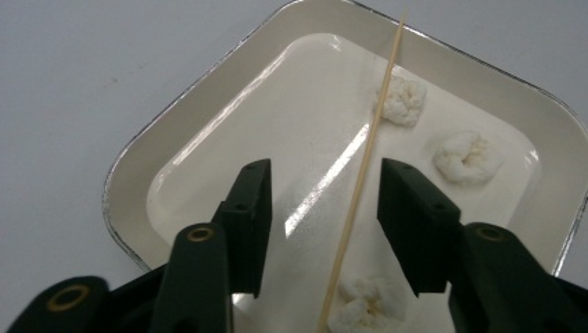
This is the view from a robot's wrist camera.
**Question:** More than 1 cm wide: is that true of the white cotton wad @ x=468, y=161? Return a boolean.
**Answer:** true

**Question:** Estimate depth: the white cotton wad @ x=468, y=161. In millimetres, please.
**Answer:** around 123 mm

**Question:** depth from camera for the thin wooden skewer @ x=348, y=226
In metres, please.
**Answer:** around 0.12 m

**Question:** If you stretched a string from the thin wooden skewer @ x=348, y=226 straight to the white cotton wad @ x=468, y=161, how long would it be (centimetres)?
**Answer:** around 6 cm

